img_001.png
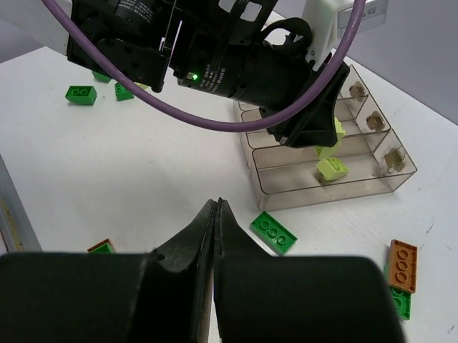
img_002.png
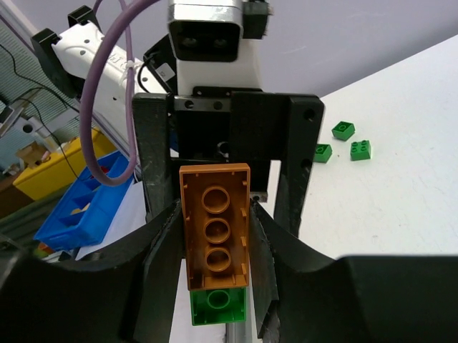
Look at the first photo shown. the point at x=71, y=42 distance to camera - 21.2 cm
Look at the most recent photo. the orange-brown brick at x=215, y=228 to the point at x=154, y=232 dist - 4.4 cm
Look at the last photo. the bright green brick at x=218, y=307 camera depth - 14.8 cm
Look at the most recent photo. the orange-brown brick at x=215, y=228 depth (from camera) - 13.7 cm
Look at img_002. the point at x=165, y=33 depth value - 66.0 cm
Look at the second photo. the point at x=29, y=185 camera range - 371.1 cm
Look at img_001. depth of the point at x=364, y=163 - 48.0 cm
